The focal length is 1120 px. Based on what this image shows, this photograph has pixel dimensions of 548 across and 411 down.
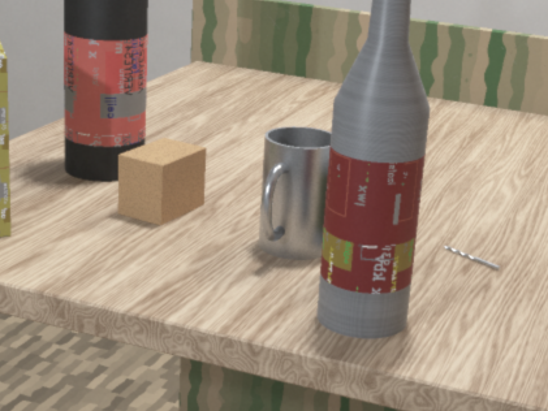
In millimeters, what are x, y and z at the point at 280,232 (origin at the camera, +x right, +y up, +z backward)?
(6, -25, -1036)

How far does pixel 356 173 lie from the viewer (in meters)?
0.862

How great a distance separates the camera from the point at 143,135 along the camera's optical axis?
1242 millimetres

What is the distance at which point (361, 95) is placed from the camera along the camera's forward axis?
2.780ft

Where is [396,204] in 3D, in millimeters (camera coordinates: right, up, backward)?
(95, 0, -868)

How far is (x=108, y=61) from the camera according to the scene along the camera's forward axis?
117.8 centimetres

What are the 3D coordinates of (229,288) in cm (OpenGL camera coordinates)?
(-3.9, -7.2, -98.3)

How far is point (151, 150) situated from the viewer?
3.713 ft

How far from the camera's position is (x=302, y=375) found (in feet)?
2.893

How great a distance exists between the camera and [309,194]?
40.50 inches

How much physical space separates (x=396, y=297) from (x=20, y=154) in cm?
57.0

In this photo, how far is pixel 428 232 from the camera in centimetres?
113.8

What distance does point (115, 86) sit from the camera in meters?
1.190
